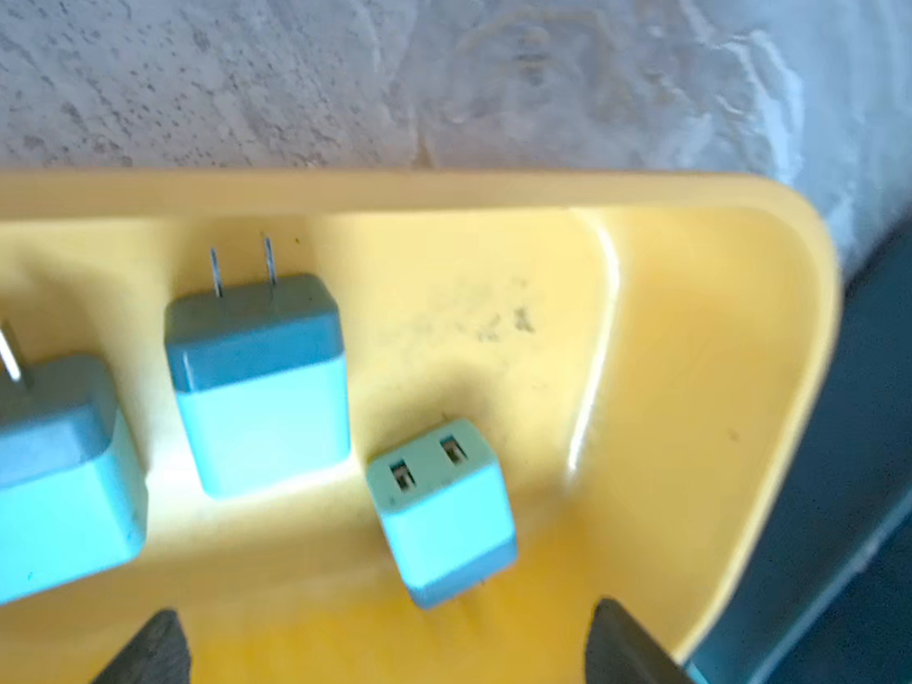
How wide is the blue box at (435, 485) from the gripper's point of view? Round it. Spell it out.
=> four centimetres
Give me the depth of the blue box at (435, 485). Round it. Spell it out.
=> seventeen centimetres
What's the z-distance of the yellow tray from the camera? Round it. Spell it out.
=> nineteen centimetres
